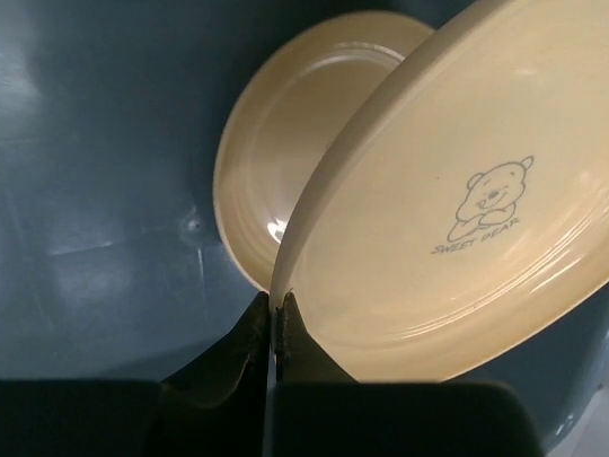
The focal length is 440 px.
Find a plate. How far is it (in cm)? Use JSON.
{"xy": [301, 97], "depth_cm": 26.7}
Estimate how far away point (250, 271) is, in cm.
29.2
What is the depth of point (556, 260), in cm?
21.3
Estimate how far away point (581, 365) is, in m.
0.309
